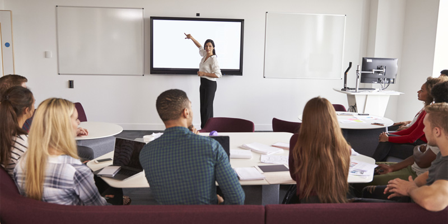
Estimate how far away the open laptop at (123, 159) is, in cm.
231.8
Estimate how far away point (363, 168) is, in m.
2.39
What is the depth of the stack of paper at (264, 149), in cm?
282.8
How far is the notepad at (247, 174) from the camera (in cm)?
223.9
